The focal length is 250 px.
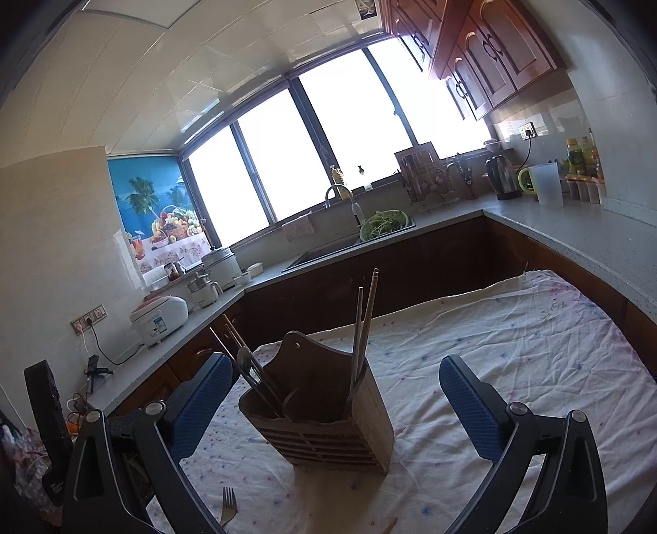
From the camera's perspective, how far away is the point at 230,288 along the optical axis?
1.751 m

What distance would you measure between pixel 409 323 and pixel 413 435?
0.267 metres

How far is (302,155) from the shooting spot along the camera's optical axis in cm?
187.4

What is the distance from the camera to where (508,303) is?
1.371ft

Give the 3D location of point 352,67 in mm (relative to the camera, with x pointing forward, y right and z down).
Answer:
(1482, 151, -1716)

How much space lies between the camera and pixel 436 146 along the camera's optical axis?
1573 mm

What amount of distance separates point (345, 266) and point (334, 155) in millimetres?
1029

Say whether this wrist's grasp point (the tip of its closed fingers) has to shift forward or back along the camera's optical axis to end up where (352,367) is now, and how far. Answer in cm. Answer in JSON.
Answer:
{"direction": "forward", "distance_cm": 10.6}

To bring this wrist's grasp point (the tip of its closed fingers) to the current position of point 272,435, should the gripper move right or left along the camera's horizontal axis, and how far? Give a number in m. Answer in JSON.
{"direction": "left", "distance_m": 0.077}

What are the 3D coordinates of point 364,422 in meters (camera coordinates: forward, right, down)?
(0.215, 0.029, 0.135)

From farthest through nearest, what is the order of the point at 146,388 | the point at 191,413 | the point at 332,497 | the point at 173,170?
the point at 173,170 → the point at 146,388 → the point at 332,497 → the point at 191,413

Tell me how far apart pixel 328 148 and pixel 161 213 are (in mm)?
1512

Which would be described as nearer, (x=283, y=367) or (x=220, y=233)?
(x=283, y=367)

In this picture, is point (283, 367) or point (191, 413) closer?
point (191, 413)

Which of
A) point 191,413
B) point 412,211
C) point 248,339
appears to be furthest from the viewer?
point 412,211

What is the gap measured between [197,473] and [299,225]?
173.8 cm

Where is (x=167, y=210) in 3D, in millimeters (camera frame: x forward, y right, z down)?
(1808, -1463, -623)

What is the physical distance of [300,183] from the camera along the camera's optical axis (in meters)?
1.970

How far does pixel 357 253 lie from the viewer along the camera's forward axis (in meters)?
1.277

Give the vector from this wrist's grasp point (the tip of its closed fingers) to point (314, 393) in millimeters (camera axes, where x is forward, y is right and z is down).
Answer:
(138, -23, 90)

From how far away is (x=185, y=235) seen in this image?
77.97 inches

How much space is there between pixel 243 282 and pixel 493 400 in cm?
173.8

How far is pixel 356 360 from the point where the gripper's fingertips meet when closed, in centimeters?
11.3

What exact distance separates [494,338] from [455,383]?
361 mm

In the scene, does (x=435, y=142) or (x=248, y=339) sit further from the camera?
(x=435, y=142)

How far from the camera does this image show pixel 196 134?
1.923 metres

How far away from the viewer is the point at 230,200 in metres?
2.161
